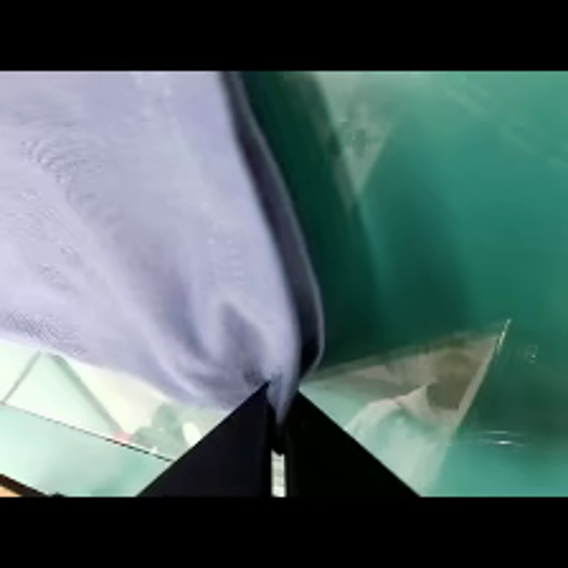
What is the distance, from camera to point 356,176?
0.463ft

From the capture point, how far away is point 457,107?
0.392ft

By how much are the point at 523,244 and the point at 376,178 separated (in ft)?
0.12

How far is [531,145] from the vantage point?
11.8 cm

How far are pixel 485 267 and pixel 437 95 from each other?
45 millimetres

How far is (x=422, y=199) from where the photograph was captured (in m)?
0.14

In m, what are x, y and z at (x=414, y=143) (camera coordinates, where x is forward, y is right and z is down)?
(0.130, 0.038, -0.039)

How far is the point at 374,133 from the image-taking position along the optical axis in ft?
0.43

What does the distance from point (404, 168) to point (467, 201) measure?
0.053 feet

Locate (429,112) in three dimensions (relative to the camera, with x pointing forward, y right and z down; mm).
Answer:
(123, 39, -43)

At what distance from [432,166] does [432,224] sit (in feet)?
0.05

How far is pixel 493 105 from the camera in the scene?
0.12 metres

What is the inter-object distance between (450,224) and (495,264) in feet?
0.05

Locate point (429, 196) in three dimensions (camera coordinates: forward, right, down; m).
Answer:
(0.137, 0.043, -0.028)

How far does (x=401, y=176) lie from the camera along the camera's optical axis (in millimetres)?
137

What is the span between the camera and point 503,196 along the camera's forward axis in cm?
12.8

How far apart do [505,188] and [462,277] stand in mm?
28

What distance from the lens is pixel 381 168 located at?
0.451ft
